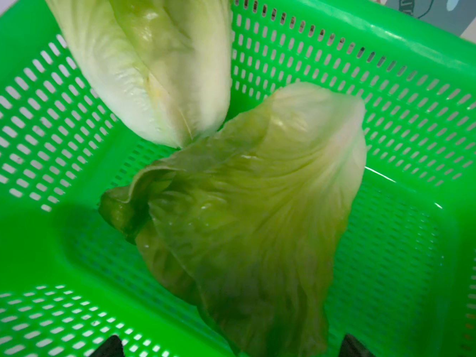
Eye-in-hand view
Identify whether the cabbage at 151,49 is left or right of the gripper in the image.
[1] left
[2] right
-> 1
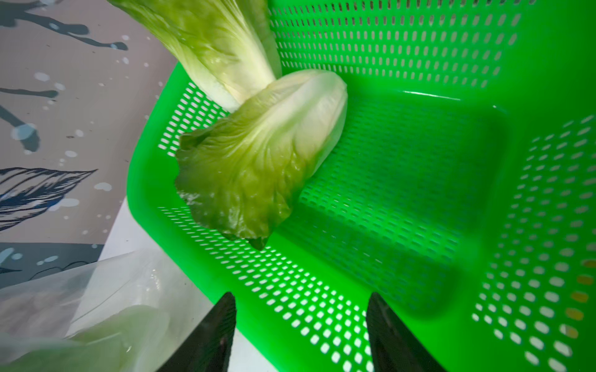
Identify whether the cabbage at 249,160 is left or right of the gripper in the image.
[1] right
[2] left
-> 2
